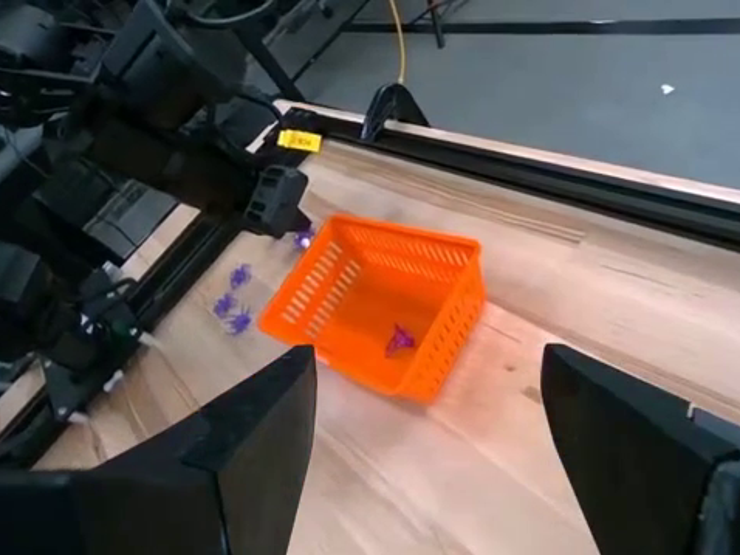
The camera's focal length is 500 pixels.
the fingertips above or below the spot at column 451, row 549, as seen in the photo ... above
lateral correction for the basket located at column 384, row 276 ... left
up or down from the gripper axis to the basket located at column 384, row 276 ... down
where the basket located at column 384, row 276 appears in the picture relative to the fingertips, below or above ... above
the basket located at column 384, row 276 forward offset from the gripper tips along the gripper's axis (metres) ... 0.302
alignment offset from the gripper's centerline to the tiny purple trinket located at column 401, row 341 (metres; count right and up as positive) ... -0.001, -0.121
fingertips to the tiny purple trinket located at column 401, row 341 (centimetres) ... 26.8
